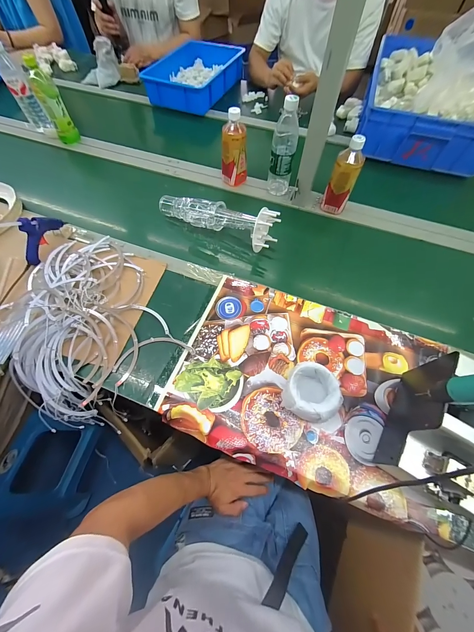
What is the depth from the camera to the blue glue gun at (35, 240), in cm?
60.8
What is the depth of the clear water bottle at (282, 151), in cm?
66.8
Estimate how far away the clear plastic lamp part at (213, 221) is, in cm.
65.1
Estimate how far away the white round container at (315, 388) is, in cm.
45.0
